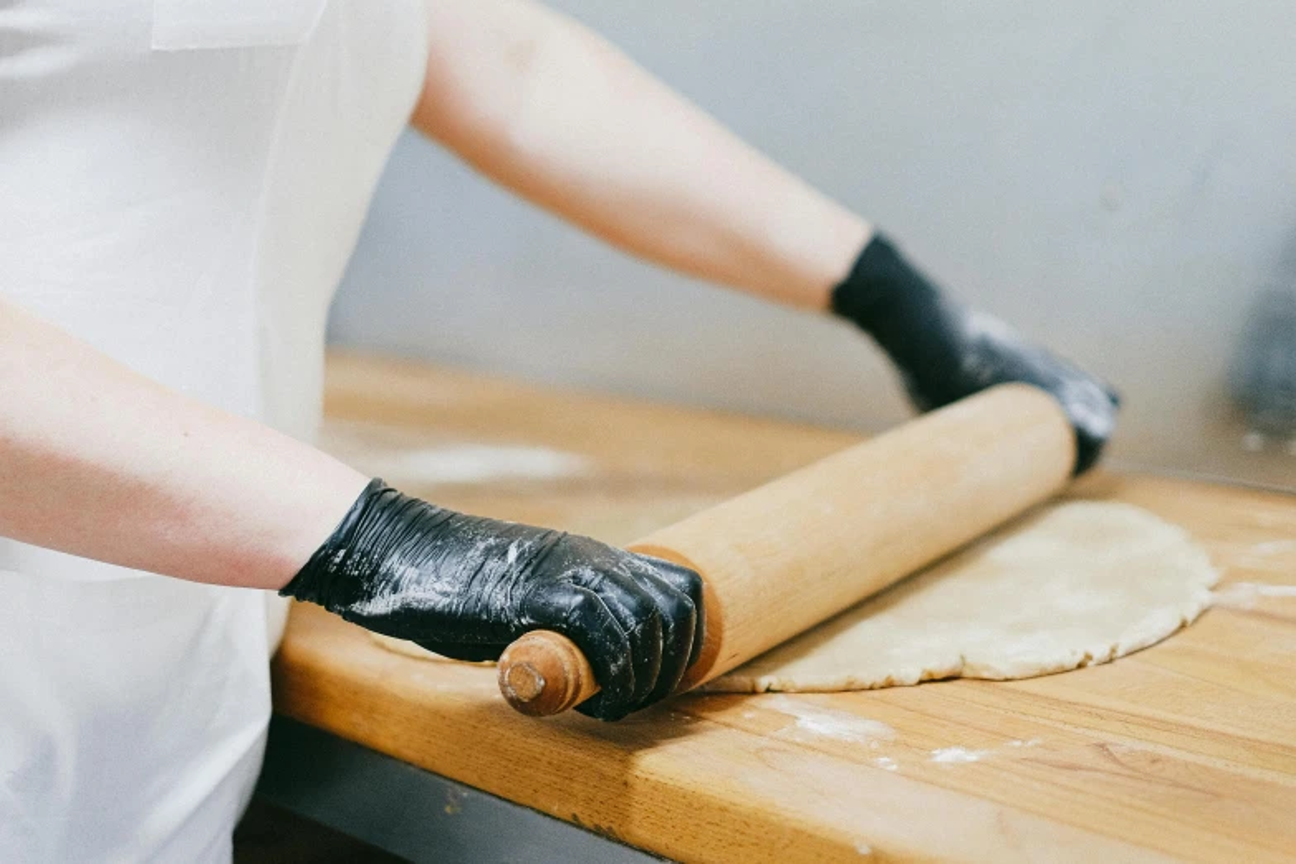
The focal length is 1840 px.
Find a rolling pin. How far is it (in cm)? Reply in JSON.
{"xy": [831, 533], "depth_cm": 89.1}
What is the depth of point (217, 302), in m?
0.870
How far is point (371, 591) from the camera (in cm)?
77.6
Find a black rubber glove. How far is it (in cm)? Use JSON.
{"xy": [507, 593], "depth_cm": 76.0}
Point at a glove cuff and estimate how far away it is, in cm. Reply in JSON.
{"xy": [340, 550], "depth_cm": 77.0}
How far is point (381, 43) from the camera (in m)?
0.953
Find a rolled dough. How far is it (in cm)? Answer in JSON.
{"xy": [997, 608], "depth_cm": 93.9}
